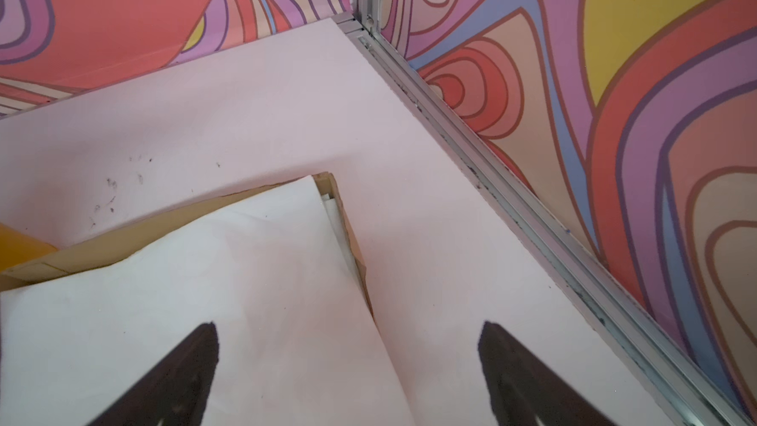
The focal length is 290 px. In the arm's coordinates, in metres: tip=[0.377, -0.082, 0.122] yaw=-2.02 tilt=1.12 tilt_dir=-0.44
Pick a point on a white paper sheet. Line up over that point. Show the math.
White paper sheet: at (251, 269)
Spot straight below the gripper: (352, 369)
Error right in the picture ~ -0.064 m
Error up in the picture ~ 0.050 m
Picture right, in the arm's axes = (cos(yaw), sin(yaw)) = (cos(-2.02), sin(-2.02)) = (-0.434, -0.901)
Picture up, in the arm's axes = (-sin(yaw), cos(yaw)) = (0.901, -0.434)
Move = error right * picture right + error up * picture up = -0.064 * (-0.434, -0.901) + 0.050 * (0.901, -0.434) = (0.073, 0.036) m
Target = tip + move = (0.377, -0.082) + (0.073, 0.036) = (0.450, -0.046) m
Distance to move = sqrt(0.073**2 + 0.036**2) = 0.081 m
Lined up before moving (within 0.02 m)? 0.081 >= 0.02, so no
